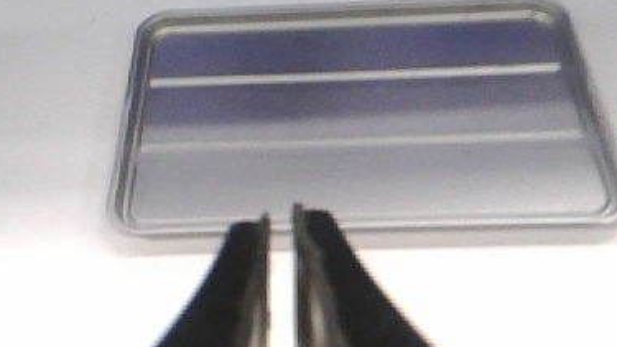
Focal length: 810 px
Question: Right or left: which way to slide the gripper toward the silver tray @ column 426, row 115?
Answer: Right

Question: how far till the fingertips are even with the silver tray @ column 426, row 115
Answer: About 27.1 centimeters

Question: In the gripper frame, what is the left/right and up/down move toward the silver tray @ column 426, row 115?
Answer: 7.5 centimeters right and 10.0 centimeters down

